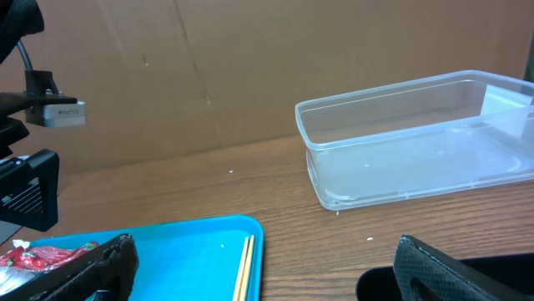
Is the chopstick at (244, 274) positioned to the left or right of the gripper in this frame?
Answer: left
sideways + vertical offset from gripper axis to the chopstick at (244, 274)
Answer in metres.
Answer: left by 0.024 and down by 0.181
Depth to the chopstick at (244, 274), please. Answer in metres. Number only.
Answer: 0.302
